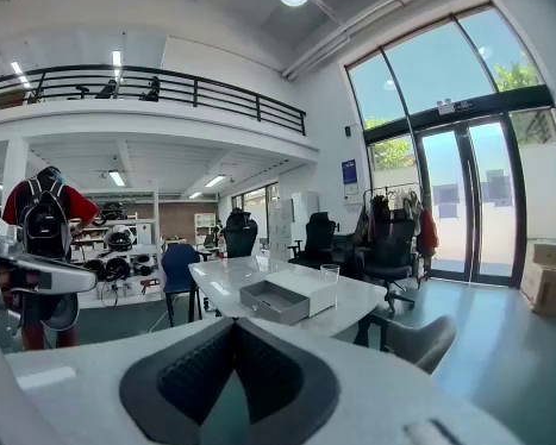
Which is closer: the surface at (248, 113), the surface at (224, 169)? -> The surface at (248, 113)
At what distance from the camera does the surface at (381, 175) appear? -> ~3.31 m
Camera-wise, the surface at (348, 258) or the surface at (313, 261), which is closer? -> The surface at (313, 261)
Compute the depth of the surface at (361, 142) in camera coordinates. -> ~3.34 m
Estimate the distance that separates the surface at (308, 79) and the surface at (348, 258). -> ~4.34 m
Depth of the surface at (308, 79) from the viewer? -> ~3.98 m
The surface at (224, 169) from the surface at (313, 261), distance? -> ~3.55 m
